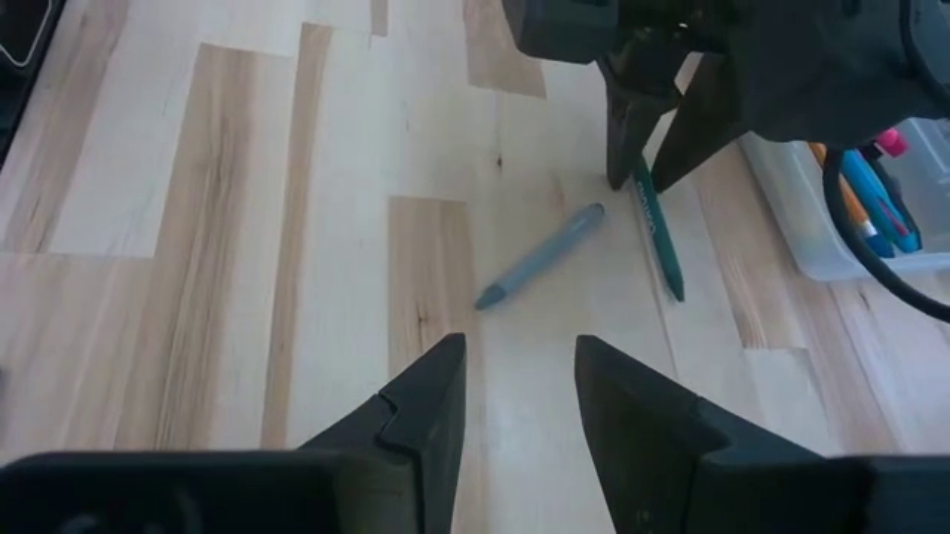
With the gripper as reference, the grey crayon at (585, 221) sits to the right.
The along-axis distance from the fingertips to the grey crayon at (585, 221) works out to 5.6 in.
